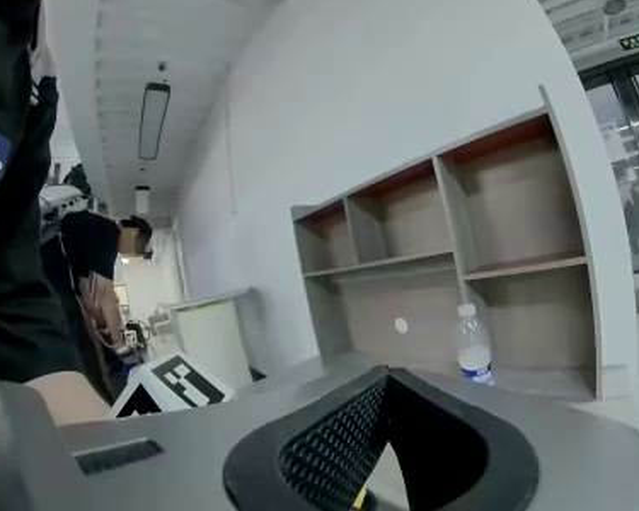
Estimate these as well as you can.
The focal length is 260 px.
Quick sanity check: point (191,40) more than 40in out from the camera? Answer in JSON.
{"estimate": true}
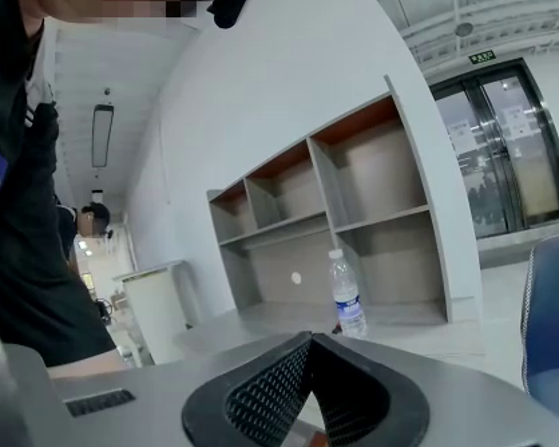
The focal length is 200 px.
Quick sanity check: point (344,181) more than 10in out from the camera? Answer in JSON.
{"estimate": true}
